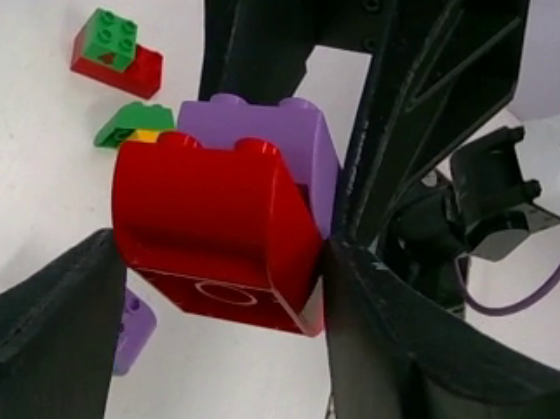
Would sliding the green brick @ column 110, row 35 rightward in the image start closing the horizontal gap to the red lego @ column 214, row 226?
A: yes B: no
A
If I tell a helper to swap the red lego @ column 214, row 226 with the green brick @ column 110, row 35, in which direction would they carry the red lego @ column 214, row 226 across the image, right or left?
A: left B: right
A
Would the green brick @ column 110, row 35 lead if the green brick @ column 110, row 35 and the red lego @ column 214, row 226 got reeled in toward the camera together?
A: yes B: no
B
If a robot cleared objects in order of distance from the camera, farthest first, would the green brick @ column 110, row 35 be cleared before the red lego @ column 214, row 226?
A: no B: yes
B
